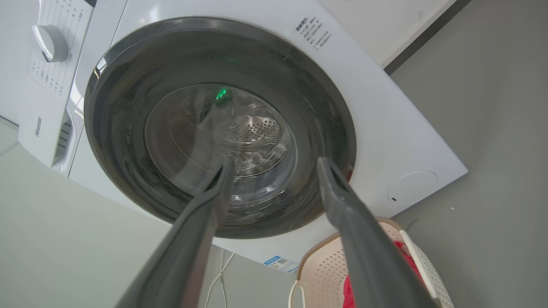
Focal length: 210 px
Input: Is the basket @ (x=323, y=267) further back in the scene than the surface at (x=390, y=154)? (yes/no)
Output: Yes
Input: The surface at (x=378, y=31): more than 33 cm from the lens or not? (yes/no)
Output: Yes
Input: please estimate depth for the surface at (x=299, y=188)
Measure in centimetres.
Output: Roughly 46.2 cm
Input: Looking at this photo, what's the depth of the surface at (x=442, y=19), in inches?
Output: Roughly 29.9 in
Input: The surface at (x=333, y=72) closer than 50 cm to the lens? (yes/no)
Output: Yes
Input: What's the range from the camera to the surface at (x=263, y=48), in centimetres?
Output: Roughly 28.7 cm
